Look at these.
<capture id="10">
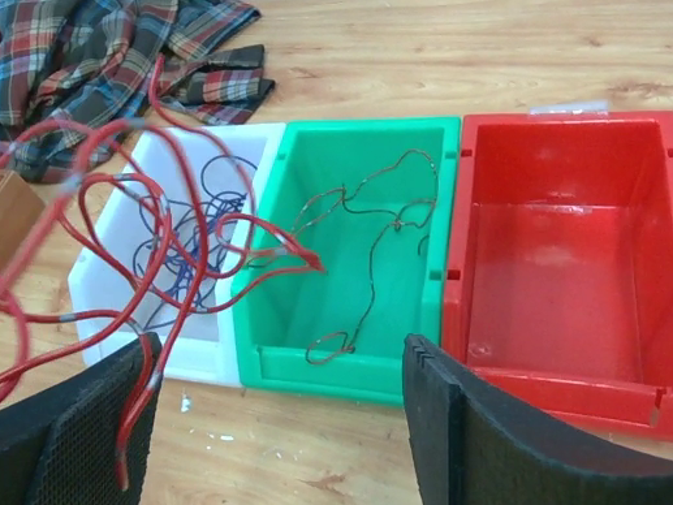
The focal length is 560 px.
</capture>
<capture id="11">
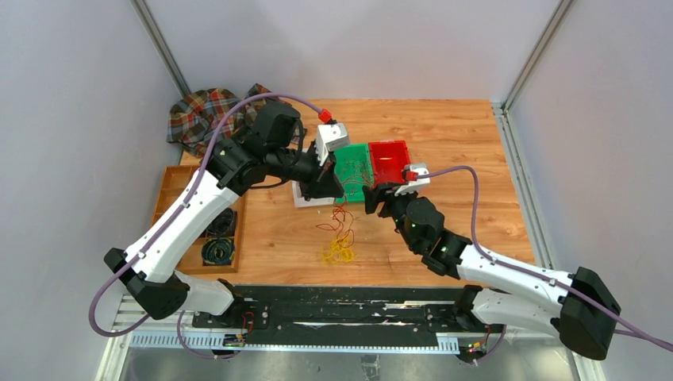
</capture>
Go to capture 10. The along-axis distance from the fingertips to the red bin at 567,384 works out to 6.1 cm.
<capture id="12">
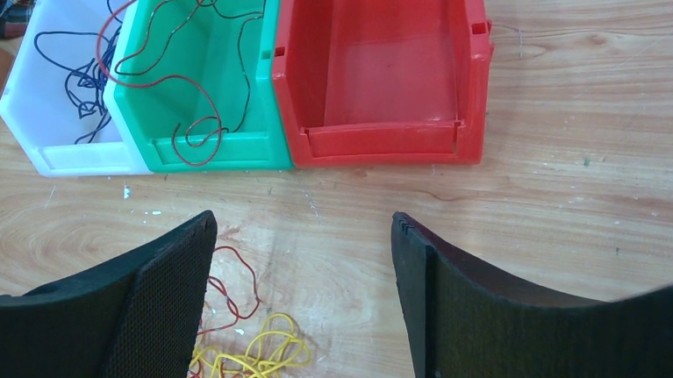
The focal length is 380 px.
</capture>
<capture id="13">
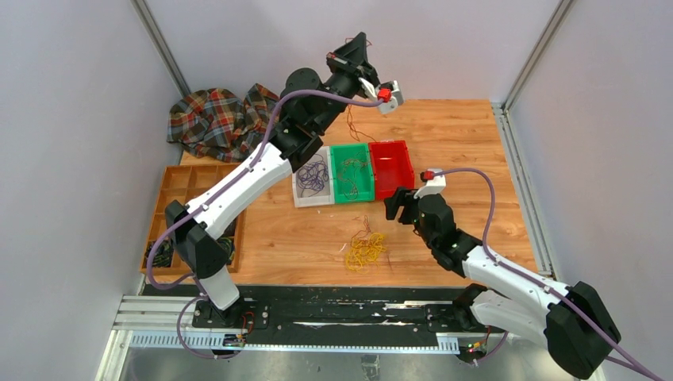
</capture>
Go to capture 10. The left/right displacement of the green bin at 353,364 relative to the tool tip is 3.3 cm right.
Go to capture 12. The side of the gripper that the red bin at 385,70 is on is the right.
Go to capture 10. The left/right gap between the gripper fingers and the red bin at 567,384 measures 13.9 cm right.
